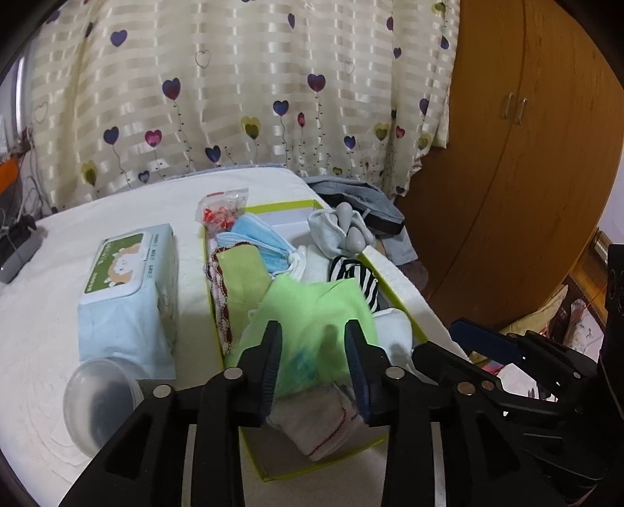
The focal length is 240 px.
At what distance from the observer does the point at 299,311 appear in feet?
0.51

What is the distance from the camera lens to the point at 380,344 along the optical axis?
14.4cm

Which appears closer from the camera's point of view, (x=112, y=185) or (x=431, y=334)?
(x=431, y=334)

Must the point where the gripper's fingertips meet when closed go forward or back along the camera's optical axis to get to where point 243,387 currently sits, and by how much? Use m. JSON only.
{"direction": "back", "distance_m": 0.058}

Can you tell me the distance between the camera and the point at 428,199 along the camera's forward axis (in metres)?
0.89

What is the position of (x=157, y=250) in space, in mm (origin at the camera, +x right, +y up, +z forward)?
(-135, 12, 180)

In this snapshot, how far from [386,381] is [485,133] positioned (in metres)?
0.89

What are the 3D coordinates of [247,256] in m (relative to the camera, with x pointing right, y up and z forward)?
(-0.058, 0.008, 0.213)

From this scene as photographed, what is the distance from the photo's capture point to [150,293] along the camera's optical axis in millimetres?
144

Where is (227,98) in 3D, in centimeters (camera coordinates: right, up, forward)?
(-22.1, 43.7, 49.5)

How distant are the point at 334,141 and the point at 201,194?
546 mm

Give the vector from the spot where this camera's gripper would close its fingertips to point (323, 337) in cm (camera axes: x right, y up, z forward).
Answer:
(0.8, -1.0, 1.3)

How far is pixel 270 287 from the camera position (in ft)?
0.55

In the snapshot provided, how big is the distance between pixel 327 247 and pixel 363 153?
72.0cm

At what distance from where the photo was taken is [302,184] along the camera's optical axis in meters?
0.44

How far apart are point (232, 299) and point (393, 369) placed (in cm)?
13.5

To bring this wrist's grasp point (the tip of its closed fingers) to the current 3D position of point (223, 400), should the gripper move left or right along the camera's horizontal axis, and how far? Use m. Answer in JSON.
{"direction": "left", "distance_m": 0.027}

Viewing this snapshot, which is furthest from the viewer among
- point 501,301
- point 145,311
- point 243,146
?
point 501,301

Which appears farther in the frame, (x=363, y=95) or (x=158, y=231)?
(x=363, y=95)

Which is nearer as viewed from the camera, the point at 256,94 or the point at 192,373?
the point at 192,373

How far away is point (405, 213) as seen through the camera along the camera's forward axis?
1.03m

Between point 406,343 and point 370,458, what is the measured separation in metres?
0.09

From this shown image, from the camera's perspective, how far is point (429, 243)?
95.0 centimetres

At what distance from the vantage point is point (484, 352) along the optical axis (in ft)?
0.41

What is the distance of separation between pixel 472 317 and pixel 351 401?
3.079 ft

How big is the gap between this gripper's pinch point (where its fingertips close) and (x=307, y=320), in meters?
0.02

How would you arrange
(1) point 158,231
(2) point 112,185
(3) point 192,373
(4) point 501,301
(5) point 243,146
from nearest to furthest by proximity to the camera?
(3) point 192,373 → (1) point 158,231 → (2) point 112,185 → (5) point 243,146 → (4) point 501,301
